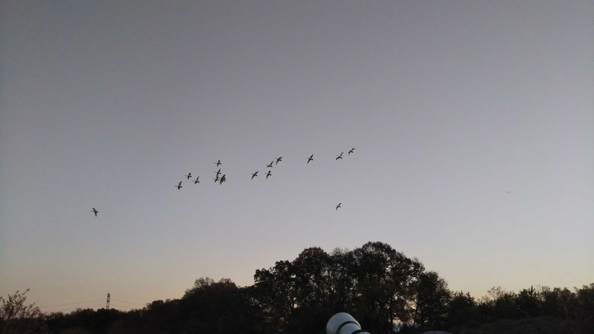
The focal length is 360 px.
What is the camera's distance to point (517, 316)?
2111 inches

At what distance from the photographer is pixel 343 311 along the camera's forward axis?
55125 mm

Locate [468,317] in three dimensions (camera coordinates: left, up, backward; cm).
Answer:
(-2474, -2173, -5262)

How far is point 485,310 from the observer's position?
5503 centimetres

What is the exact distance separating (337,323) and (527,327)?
29417 mm

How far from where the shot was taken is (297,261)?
62.5 metres

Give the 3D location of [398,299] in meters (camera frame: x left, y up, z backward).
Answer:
(-14.94, -19.65, -53.94)

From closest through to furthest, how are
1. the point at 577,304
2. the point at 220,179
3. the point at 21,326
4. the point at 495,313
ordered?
1. the point at 21,326
2. the point at 220,179
3. the point at 577,304
4. the point at 495,313

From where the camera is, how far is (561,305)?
4647cm

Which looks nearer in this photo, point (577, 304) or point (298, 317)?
point (577, 304)

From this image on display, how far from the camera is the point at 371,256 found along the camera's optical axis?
58562mm

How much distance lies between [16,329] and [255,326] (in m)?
43.4

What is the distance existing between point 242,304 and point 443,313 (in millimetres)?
39001

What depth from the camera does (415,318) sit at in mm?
55688

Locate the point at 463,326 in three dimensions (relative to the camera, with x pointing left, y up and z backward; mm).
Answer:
(-21719, -20810, -47656)

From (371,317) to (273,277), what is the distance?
59.7 feet

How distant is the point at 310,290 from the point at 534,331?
106ft

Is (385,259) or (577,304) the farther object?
(385,259)

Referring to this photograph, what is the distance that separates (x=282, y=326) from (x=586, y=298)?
3980 cm

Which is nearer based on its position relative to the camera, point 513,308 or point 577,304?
point 577,304

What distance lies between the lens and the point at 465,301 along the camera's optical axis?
57.7 meters

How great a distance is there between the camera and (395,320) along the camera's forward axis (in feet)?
180

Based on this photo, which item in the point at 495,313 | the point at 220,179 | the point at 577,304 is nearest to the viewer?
the point at 220,179
